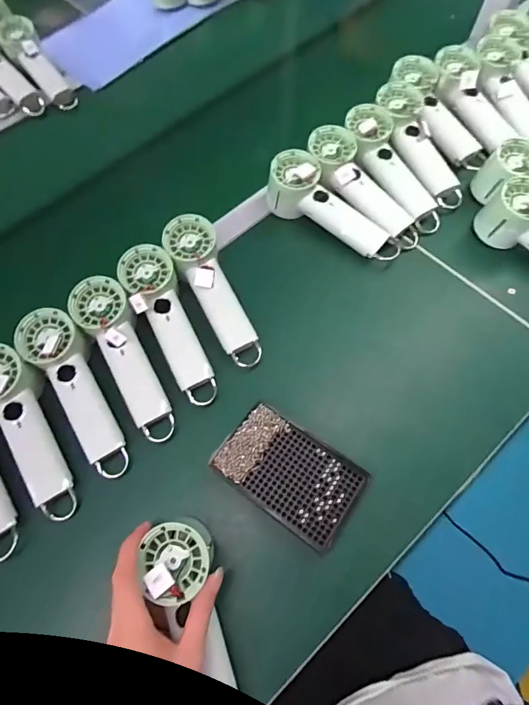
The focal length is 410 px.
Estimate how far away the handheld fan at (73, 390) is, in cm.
47.1
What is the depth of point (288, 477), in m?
0.412
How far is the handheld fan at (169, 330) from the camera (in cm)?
48.4
